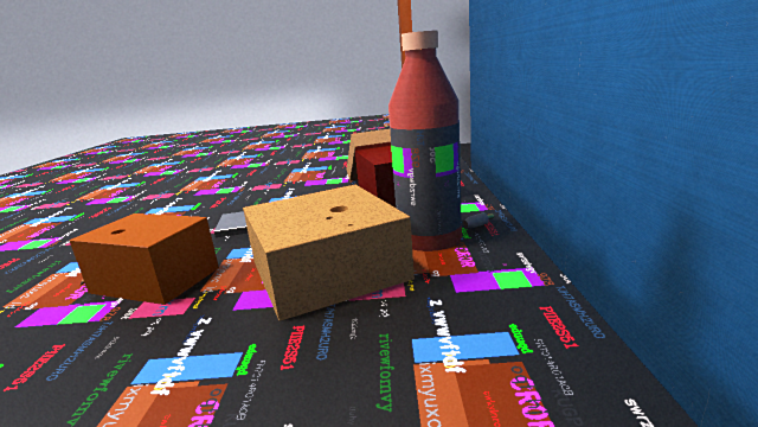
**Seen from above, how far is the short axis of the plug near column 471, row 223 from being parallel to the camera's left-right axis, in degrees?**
64

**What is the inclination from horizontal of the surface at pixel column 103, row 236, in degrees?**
1

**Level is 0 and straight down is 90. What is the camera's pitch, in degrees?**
20

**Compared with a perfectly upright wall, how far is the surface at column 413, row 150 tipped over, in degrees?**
0

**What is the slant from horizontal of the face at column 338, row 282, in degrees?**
90

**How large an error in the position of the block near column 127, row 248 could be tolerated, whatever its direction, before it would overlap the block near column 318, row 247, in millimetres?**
32

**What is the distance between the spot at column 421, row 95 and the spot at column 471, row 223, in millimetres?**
143

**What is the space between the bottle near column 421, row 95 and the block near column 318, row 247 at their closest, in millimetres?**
22

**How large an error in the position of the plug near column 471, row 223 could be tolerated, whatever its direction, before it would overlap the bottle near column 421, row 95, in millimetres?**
9

